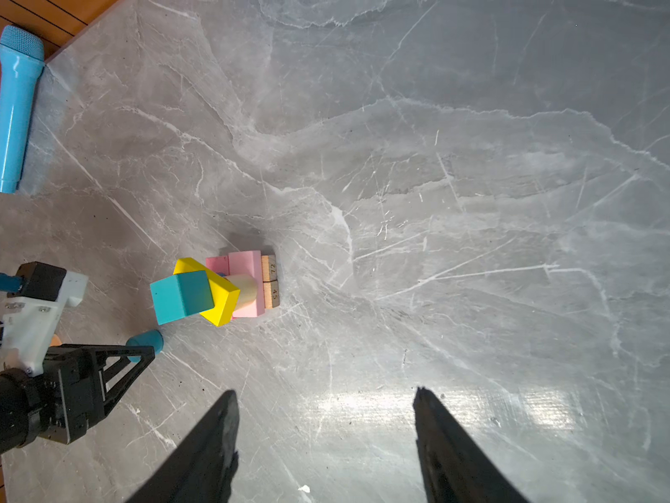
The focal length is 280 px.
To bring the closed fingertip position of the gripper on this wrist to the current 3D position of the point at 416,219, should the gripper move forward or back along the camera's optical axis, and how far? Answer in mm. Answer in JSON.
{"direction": "forward", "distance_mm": 150}

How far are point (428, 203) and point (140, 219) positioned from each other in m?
0.355

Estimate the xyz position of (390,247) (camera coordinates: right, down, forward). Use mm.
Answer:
(49, -4, 254)

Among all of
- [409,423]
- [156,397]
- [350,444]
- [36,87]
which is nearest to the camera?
[409,423]

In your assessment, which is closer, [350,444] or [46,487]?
[350,444]

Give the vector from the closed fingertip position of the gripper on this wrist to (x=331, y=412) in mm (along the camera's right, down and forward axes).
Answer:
(-1, 99, 184)

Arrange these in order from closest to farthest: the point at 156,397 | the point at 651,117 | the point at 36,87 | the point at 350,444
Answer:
the point at 651,117, the point at 350,444, the point at 156,397, the point at 36,87

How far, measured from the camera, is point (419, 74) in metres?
0.239

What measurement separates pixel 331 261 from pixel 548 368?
0.187 metres

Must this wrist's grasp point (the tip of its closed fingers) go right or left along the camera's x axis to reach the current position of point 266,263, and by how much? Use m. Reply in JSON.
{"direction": "left", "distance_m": 0.065}

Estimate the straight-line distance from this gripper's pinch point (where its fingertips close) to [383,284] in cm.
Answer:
16.9

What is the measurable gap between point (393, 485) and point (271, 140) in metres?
0.329

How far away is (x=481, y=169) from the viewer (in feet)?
0.744

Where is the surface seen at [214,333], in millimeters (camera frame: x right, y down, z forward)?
(-140, 89, 325)

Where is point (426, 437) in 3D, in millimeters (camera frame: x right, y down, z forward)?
(27, 51, 86)

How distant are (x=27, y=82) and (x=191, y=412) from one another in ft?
1.715

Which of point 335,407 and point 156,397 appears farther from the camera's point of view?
point 156,397

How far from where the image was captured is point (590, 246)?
8.12 inches

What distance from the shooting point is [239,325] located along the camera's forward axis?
0.313 m

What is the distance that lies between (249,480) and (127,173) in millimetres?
385

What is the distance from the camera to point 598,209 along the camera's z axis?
8.02 inches

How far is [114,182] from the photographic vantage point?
37.5 centimetres

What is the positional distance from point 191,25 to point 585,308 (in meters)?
0.465

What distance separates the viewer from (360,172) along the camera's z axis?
0.260 metres

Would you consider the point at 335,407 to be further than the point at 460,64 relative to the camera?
Yes

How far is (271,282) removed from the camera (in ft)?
0.931

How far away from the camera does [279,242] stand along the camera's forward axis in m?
0.292
